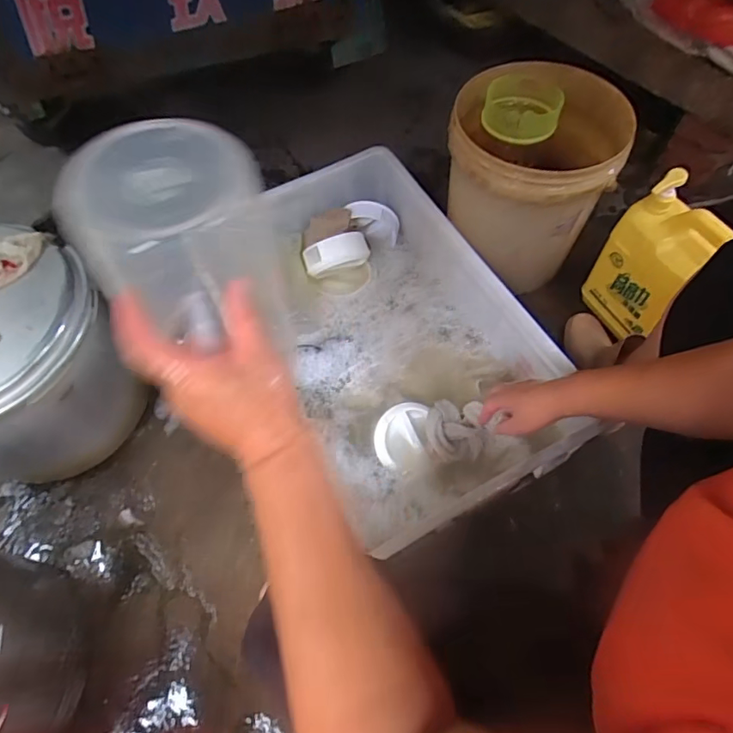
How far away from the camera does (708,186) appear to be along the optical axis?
1.048 m

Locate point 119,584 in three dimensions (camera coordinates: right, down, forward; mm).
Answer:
(-394, 350, 798)

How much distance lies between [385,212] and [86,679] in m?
0.938

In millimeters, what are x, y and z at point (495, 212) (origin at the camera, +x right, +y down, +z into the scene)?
(216, -257, 844)

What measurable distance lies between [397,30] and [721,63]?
25.83 inches

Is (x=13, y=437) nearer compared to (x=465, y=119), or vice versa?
(x=13, y=437)

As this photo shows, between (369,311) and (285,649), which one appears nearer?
(285,649)

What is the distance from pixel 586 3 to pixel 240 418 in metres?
1.177

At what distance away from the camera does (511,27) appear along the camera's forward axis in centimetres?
125.5

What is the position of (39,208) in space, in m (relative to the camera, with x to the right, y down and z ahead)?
(-0.768, -0.371, 1.179)

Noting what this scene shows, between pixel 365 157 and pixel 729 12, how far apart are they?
61.3cm

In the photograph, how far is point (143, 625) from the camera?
2.542 ft

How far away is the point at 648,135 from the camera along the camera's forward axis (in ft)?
3.599

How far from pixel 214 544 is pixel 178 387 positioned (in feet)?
2.013

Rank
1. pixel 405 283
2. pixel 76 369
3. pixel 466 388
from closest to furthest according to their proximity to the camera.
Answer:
1. pixel 76 369
2. pixel 466 388
3. pixel 405 283

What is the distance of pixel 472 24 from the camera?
1.241 metres

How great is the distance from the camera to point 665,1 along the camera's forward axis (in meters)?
0.820

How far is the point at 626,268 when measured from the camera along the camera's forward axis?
86.7cm

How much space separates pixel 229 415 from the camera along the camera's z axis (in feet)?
1.045

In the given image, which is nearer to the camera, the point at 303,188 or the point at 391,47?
the point at 303,188

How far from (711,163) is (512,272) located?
45.3 centimetres

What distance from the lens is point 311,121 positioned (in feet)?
3.980

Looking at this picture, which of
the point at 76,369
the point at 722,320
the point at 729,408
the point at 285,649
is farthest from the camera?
the point at 76,369
